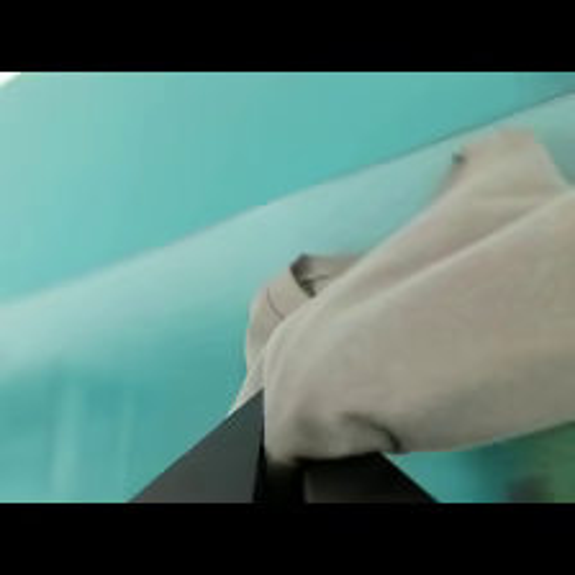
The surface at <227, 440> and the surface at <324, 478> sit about 0.026 meters from each other.
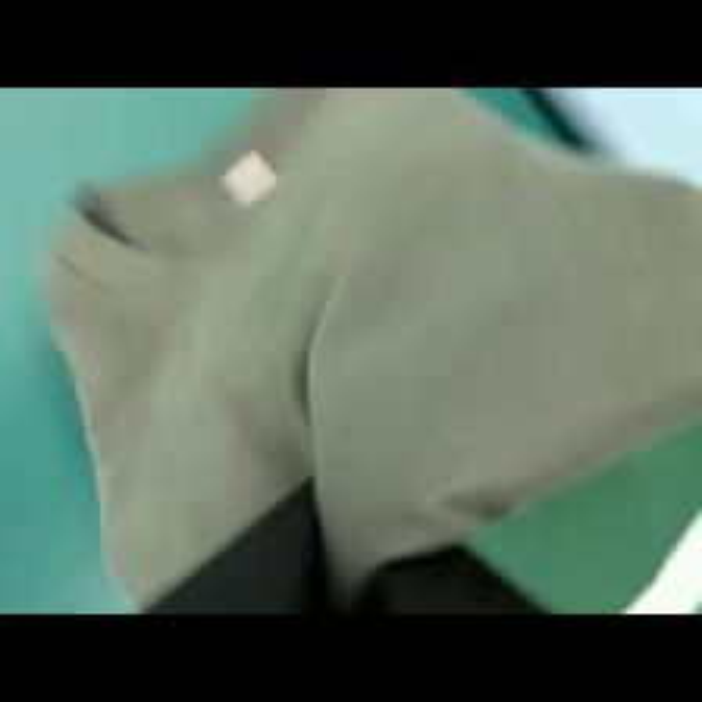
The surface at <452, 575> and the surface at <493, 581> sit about 0.009 meters from each other.
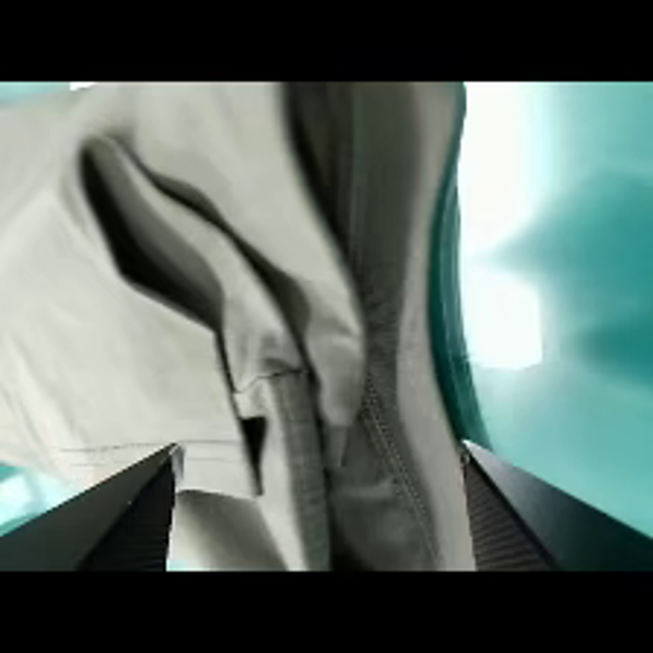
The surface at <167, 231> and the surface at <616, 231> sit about 0.141 meters from each other.
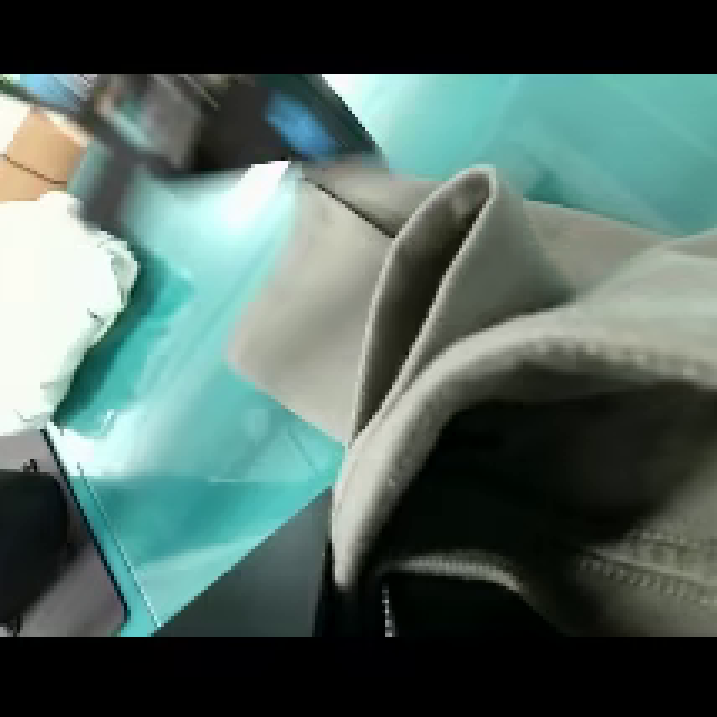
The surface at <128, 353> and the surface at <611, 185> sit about 0.396 meters from each other.
